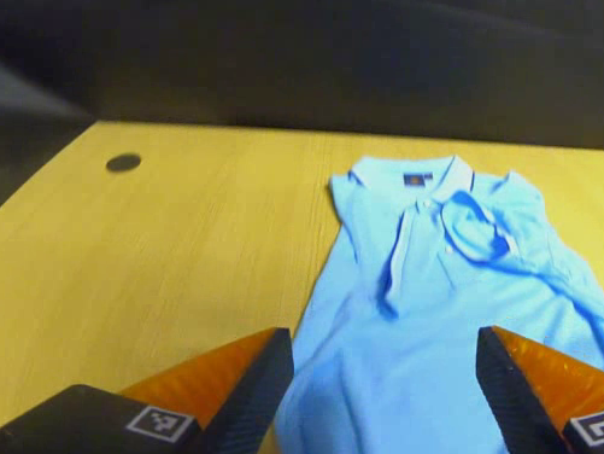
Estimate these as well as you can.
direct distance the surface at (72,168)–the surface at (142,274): 0.272 metres
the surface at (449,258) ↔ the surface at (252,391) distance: 0.294 metres
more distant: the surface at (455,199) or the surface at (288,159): The surface at (288,159)
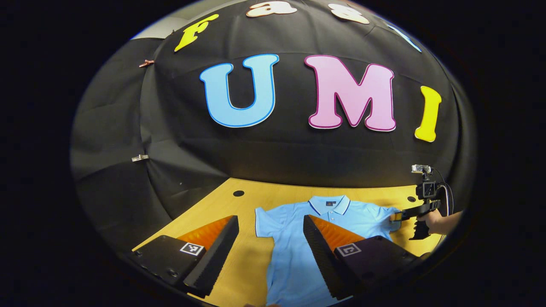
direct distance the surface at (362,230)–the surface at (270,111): 0.530 metres
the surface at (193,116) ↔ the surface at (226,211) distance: 0.477 metres
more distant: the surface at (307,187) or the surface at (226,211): The surface at (307,187)
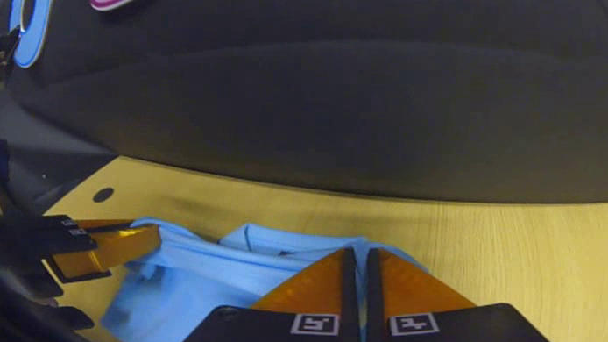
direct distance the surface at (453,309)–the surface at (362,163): 0.204 metres
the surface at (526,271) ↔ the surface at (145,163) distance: 0.704 metres
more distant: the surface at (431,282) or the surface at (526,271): The surface at (526,271)
